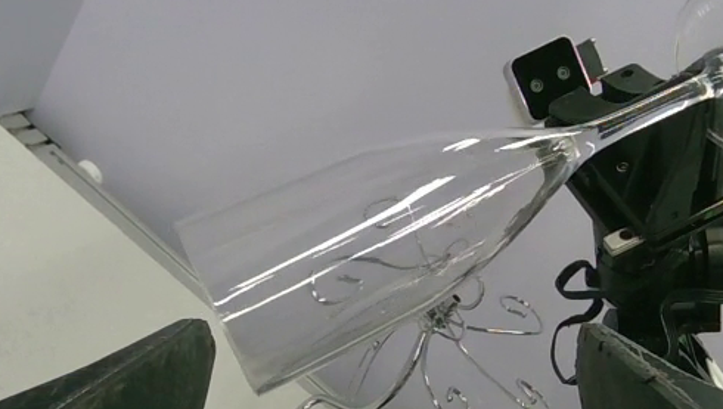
**If you stretched a string from the spot at pixel 108,389 straight to the spot at pixel 540,313, how long would it be? (in centimetres)**
74.3 cm.

**depth of the spot at pixel 75,74
(in centimetres)**
88.8 cm.

**Which is closer: the spot at pixel 114,176, the spot at pixel 325,114?**
The spot at pixel 325,114.

